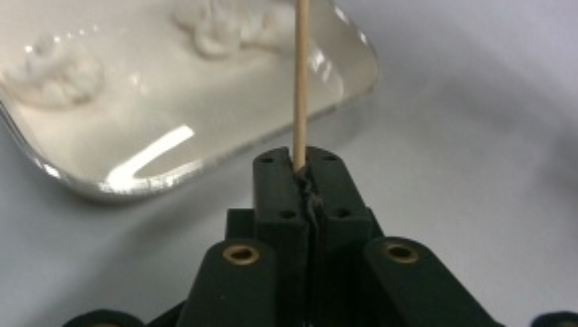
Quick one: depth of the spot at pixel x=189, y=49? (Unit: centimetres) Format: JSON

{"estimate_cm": 17.7}

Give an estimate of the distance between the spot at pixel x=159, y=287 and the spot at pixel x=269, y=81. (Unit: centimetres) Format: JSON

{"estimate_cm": 10.0}

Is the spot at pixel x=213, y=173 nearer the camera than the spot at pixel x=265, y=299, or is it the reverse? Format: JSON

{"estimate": "spot at pixel x=265, y=299"}

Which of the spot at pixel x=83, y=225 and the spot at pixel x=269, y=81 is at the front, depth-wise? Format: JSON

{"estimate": "spot at pixel x=83, y=225"}

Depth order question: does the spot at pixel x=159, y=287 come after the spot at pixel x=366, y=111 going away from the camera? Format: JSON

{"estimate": false}

